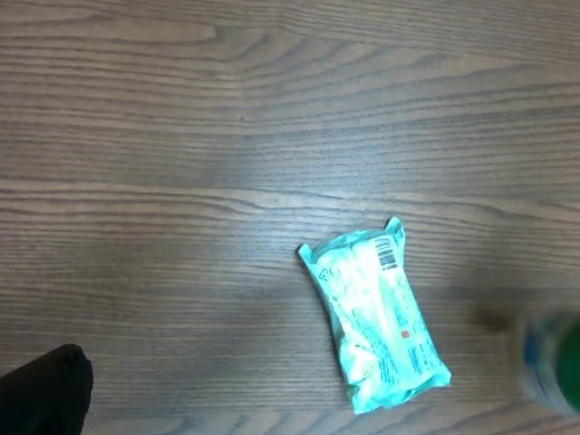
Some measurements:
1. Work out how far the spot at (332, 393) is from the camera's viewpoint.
about 32.7 centimetres
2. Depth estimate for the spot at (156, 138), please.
about 32.4 centimetres
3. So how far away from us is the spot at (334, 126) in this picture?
about 33.9 centimetres
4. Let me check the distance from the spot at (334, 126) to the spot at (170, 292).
about 17.2 centimetres
